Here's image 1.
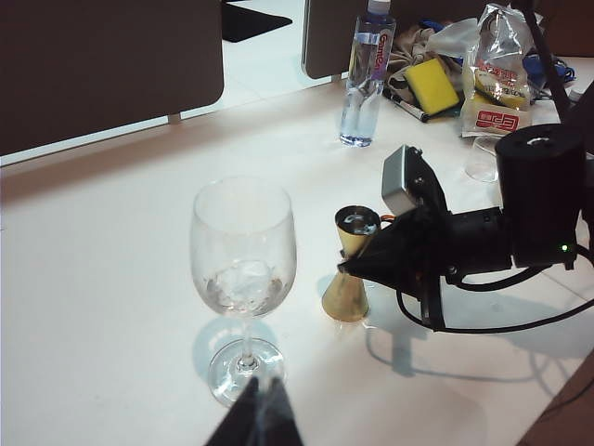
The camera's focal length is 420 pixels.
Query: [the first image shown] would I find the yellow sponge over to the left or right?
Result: right
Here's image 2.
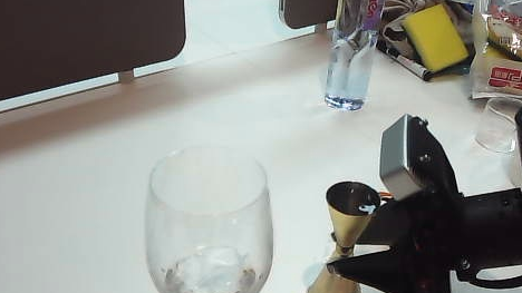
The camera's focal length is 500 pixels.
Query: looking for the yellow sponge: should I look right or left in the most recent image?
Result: right
